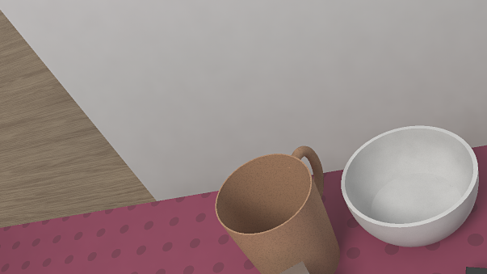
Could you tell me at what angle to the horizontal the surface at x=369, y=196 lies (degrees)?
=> 58°
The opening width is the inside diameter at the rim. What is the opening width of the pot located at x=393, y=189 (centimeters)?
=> 11.0cm
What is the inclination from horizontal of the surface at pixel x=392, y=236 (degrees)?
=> 84°
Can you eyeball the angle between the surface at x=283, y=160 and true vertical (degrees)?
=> 1°
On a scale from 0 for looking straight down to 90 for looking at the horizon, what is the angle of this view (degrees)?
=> 52°
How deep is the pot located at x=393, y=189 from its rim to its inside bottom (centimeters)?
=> 5.0cm
